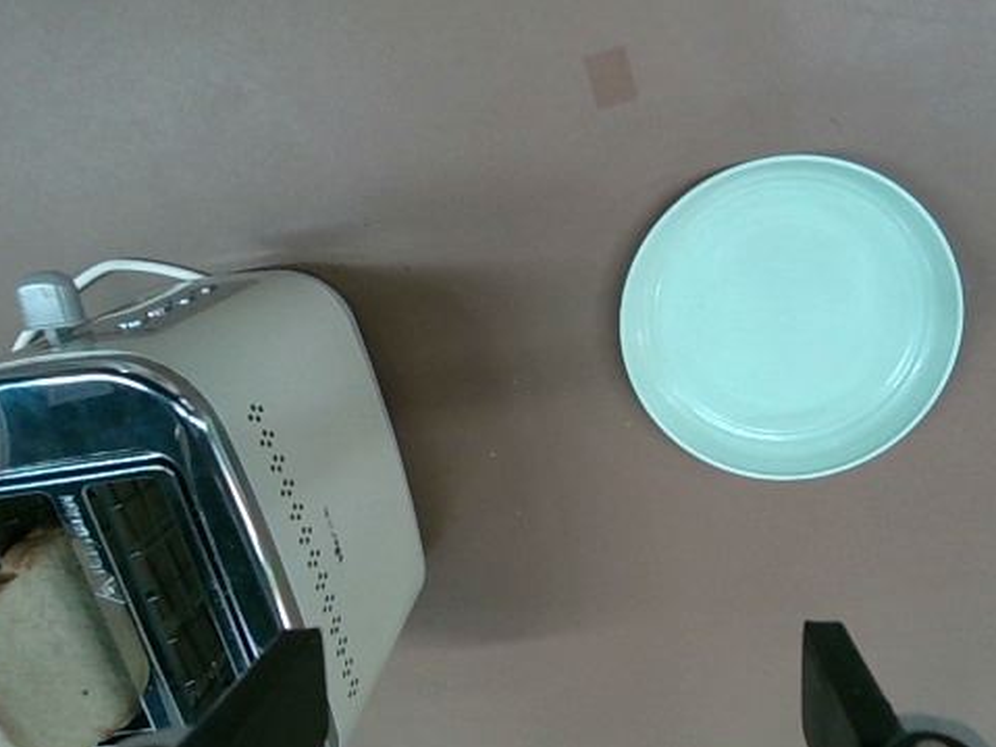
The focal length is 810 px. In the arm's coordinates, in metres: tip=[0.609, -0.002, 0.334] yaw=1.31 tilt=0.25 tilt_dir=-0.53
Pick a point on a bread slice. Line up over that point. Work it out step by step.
Bread slice: pixel (42, 683)
Going straight down, the gripper lands at: (638, 265)
Offset right in the picture ≈ -0.258 m
Offset up in the picture ≈ -0.143 m
Picture right, in the arm's axes = (cos(yaw), sin(yaw)) = (cos(1.31), sin(1.31)) = (0.258, 0.966)
Picture up, in the arm's axes = (-sin(yaw), cos(yaw)) = (-0.966, 0.258)
Move = offset right × picture right + offset up × picture up = -0.258 × (0.258, 0.966) + (-0.143) × (-0.966, 0.258) = (0.072, -0.286) m
New position = tip + move = (0.609, -0.002) + (0.072, -0.286) = (0.681, -0.288) m
Length of the move = √(0.072² + (-0.286)²) = 0.295 m
Lined up already (within 0.02 m)? 0.295 ≥ 0.02, so no
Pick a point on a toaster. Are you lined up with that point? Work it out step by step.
Toaster: pixel (200, 427)
Going straight down, the gripper lands at: (638, 265)
Offset right in the picture ≈ -0.178 m
Offset up in the picture ≈ -0.030 m
Picture right, in the arm's axes = (cos(yaw), sin(yaw)) = (cos(1.31), sin(1.31)) = (0.258, 0.966)
Picture up, in the arm's axes = (-sin(yaw), cos(yaw)) = (-0.966, 0.258)
Move = offset right × picture right + offset up × picture up = -0.178 × (0.258, 0.966) + (-0.030) × (-0.966, 0.258) = (-0.017, -0.180) m
New position = tip + move = (0.609, -0.002) + (-0.017, -0.180) = (0.592, -0.182) m
Length of the move = √((-0.017)² + (-0.180)²) = 0.181 m
Lined up (within 0.02 m)? 0.181 ≥ 0.02, so no
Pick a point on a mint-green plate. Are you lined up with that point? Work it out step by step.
Mint-green plate: pixel (791, 329)
Going straight down, the gripper lands at: (638, 265)
Offset right in the picture ≈ 0.092 m
Offset up in the picture ≈ -0.043 m
Picture right, in the arm's axes = (cos(yaw), sin(yaw)) = (cos(1.31), sin(1.31)) = (0.258, 0.966)
Picture up, in the arm's axes = (-sin(yaw), cos(yaw)) = (-0.966, 0.258)
Move = offset right × picture right + offset up × picture up = 0.092 × (0.258, 0.966) + (-0.043) × (-0.966, 0.258) = (0.065, 0.078) m
New position = tip + move = (0.609, -0.002) + (0.065, 0.078) = (0.674, 0.076) m
Length of the move = √(0.065² + 0.078²) = 0.102 m
Lined up (within 0.02 m)? 0.102 ≥ 0.02, so no
